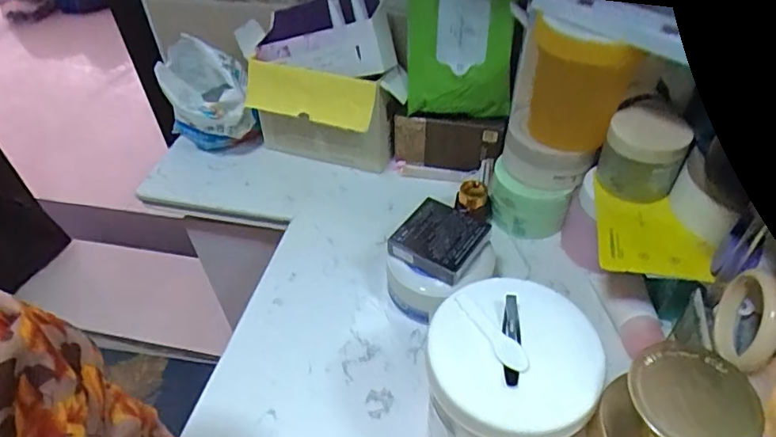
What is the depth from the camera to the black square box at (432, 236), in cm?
50.3
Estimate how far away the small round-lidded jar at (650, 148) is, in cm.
50.0
